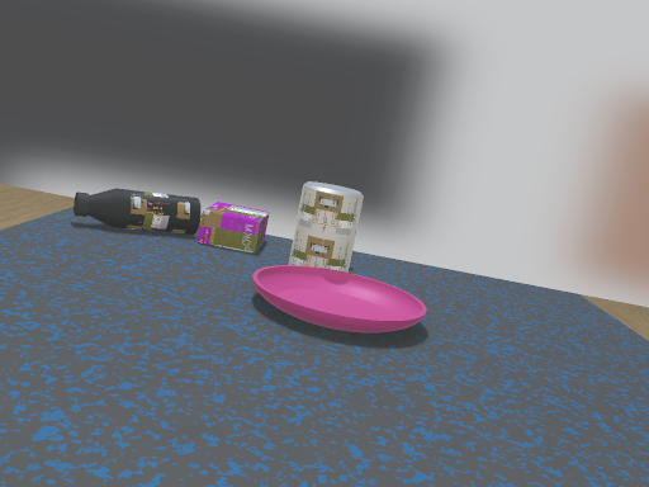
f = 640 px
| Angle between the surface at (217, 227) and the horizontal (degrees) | 90 |
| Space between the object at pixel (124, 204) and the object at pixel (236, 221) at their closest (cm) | 0.5 |
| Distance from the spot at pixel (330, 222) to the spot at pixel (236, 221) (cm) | 15.1 |
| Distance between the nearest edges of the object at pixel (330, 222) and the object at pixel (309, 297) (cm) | 1.9 |
